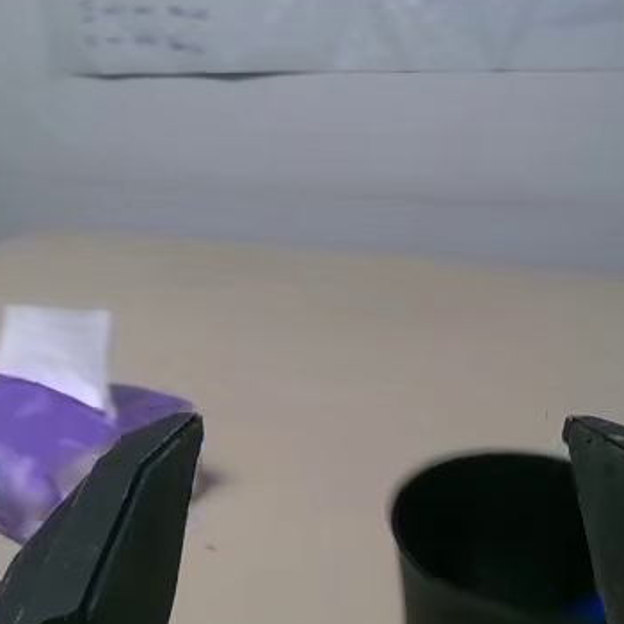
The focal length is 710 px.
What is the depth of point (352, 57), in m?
1.376
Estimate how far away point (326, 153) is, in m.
1.454
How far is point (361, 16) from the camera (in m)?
1.346
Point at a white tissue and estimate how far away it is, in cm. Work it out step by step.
Pixel: (54, 347)
Endpoints: (52, 388), (72, 309)
Size in pixels = √((72 − 52)² + (388 − 309)²) = 81 px
Actual size ≈ 4.6 cm
Depth = focal length × actual size / size in pixels = 710 × 4.6 / 81 = 40.3 cm
